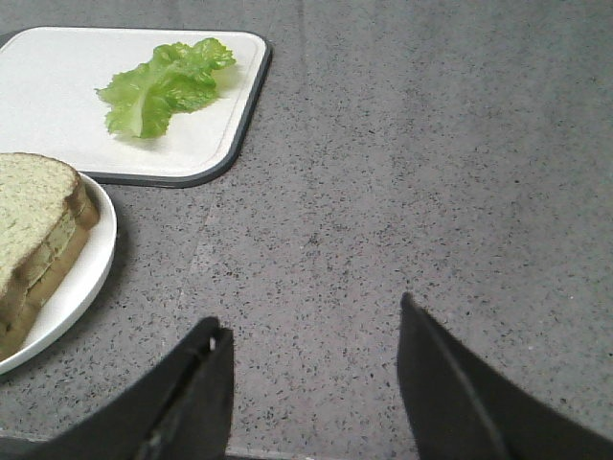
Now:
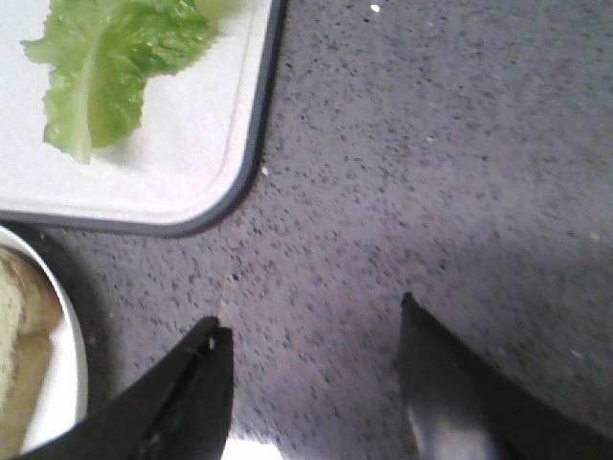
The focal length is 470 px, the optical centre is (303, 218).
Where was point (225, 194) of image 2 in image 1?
[217, 164]
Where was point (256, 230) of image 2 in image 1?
[233, 185]
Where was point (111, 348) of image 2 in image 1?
[131, 239]
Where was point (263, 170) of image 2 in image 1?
[240, 158]
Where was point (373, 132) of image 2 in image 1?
[306, 144]
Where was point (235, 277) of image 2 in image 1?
[217, 205]
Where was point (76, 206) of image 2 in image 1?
[118, 169]
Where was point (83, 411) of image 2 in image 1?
[111, 262]
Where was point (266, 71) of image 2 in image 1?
[247, 114]
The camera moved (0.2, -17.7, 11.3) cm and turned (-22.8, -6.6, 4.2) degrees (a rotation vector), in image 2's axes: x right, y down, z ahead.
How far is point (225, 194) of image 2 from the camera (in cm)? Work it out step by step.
Match in image 1: (217, 164)
Lens distortion: small
Corrected for the turn = (217, 164) rotated by (22.8, 6.6, -4.2) degrees = (253, -38)
Disparity in y = -38 - 194 = -232 px
Pixels from centre = -38 - 218 = -256 px
Depth = (focal length · move down - pixels from centre · move ahead) / disparity = (470 · (-17.7) - (-256) · 11.3) / (-232) = (-8319 - (-2892.8)) / (-232) = -5426.2 / (-232) = 23.4 cm
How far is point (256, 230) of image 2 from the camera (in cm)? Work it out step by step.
Match in image 1: (233, 185)
Lens distortion: small
Corrected for the turn = (233, 185) rotated by (22.8, 6.6, -4.2) degrees = (274, -14)
Disparity in y = -14 - 230 = -244 px
Pixels from centre = -14 - 218 = -232 px
Depth = (focal length · move down - pixels from centre · move ahead) / disparity = (470 · (-17.7) - (-232) · 11.3) / (-244) = (-8319 - (-2621.6)) / (-244) = -5697.4 / (-244) = 23.3 cm
